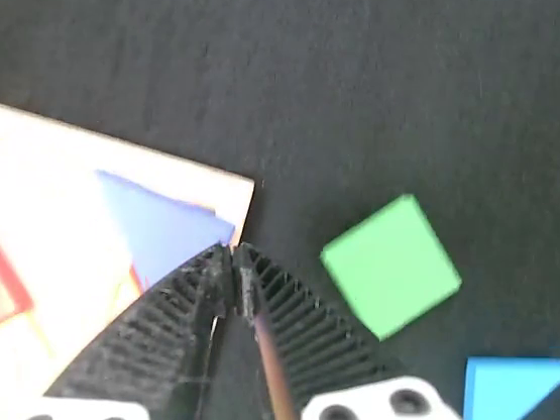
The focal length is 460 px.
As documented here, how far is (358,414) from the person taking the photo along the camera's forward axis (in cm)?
7.5

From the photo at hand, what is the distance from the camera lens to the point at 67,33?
0.149 m

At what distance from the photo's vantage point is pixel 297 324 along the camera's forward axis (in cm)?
9.7

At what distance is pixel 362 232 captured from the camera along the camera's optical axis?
153 millimetres

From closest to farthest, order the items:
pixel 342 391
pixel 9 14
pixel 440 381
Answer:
pixel 342 391
pixel 9 14
pixel 440 381

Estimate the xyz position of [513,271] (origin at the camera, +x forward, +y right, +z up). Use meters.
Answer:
(0.167, 0.083, -0.022)

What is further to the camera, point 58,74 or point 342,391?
point 58,74

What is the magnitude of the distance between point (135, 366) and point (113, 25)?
4.53 inches

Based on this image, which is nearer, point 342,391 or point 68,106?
point 342,391

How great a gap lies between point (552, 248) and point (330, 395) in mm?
127

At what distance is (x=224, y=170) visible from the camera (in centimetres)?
15.7

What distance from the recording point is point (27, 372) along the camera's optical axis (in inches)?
6.15

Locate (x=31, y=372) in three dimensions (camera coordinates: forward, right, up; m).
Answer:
(0.156, -0.085, -0.055)

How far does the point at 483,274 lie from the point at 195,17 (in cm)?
13.4

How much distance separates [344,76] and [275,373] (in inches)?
4.11

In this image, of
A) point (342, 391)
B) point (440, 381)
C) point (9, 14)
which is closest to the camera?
point (342, 391)

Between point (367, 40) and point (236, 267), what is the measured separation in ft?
0.296

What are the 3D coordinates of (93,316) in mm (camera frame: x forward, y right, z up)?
(156, -63, -36)

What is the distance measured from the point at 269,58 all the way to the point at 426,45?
5.4cm

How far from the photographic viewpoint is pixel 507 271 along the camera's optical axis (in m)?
0.167

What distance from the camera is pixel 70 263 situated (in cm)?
15.5

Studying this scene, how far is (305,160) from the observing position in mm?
159
